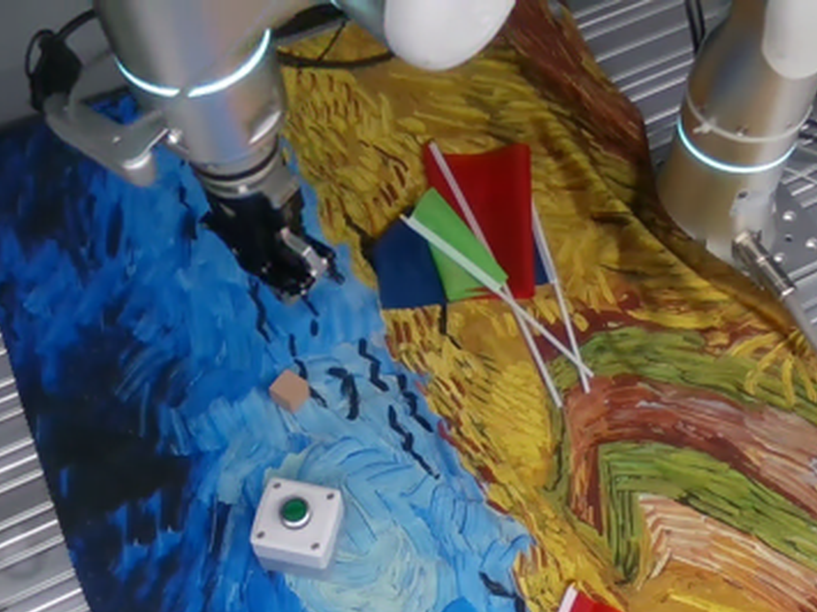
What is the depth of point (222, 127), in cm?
69.7
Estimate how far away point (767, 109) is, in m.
1.009
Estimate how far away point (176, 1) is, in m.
0.598
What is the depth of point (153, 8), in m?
0.599
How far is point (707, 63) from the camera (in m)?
1.017
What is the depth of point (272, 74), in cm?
70.4
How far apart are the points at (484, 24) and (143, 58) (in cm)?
20.6
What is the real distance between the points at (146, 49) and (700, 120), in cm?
61.2
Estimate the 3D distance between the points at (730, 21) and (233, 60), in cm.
51.3
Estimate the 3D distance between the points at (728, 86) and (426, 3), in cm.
50.6
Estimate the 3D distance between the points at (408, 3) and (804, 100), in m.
0.563
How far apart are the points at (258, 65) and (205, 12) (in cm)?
7.4
